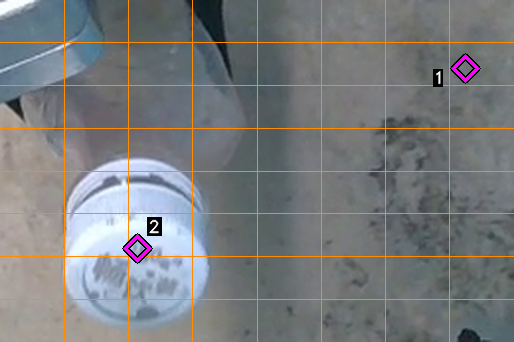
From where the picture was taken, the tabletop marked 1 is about 49.0 centimeters away.
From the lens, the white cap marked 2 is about 15.5 centimeters away.
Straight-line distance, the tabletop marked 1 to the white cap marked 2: 38.2 centimeters.
